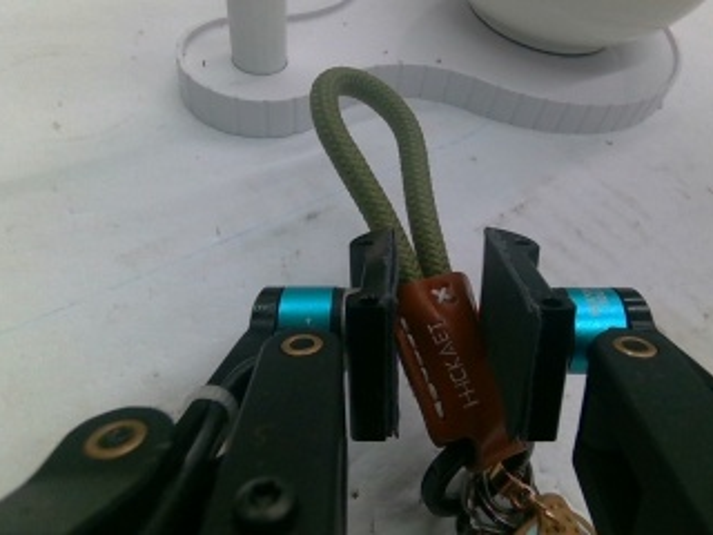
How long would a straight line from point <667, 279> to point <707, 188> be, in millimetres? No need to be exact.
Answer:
65 mm
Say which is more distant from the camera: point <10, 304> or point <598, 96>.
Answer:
Point <598, 96>
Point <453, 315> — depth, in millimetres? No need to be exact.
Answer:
96 mm
